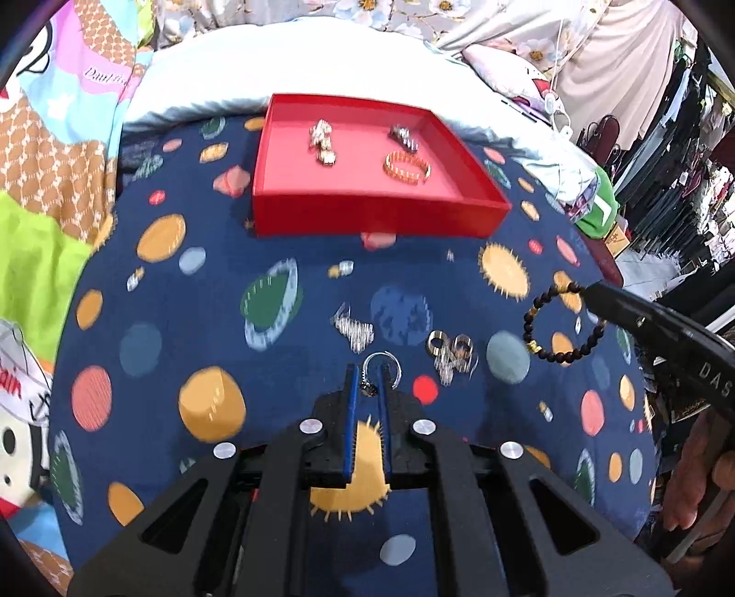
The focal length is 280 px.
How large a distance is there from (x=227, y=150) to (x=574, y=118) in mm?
1436

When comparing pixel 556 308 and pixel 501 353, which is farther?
pixel 556 308

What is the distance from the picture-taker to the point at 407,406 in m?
0.090

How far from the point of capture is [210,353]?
0.546ft

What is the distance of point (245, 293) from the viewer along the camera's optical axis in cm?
19.5

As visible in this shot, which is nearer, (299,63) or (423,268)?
(423,268)

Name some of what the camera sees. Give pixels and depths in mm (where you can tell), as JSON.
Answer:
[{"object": "red tray", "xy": [368, 216], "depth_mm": 226}, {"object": "white pillow", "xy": [294, 69], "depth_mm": 388}, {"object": "orange bracelet", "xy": [407, 168]}, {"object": "dark bead bracelet", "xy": [563, 324]}, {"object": "small charm", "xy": [381, 370]}]

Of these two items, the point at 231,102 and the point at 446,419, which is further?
the point at 231,102

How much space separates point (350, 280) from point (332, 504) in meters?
0.162

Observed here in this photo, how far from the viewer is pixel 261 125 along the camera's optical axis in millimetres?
324

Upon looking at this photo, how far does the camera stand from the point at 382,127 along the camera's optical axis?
373 mm

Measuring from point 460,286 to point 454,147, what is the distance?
20.7 centimetres

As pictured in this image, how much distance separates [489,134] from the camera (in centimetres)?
45.3

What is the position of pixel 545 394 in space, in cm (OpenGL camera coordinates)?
(16.0, -8.6, -20.7)

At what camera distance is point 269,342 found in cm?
18.1

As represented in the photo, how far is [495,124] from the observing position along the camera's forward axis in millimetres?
461

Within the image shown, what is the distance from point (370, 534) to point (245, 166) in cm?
35.1

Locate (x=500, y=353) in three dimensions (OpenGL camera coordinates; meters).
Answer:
(0.113, -0.046, -0.219)
